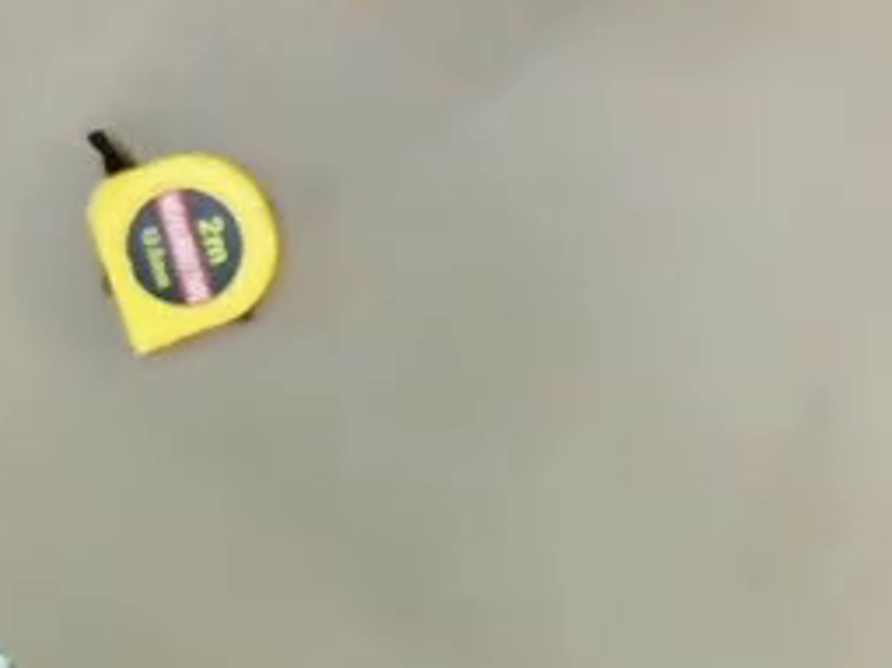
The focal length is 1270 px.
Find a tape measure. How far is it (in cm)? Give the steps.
Pixel: (187, 222)
Endpoints: (100, 250), (264, 199)
Apparent size = √((264 − 100)² + (250 − 199)²) = 172 px
Real size ≈ 5.7 cm
Distance = focal length × real size ÷ apparent size = 1270 × 5.7 ÷ 172 = 42.1 cm
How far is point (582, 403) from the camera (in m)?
0.429
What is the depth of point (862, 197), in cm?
40.1
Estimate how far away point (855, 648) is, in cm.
43.9
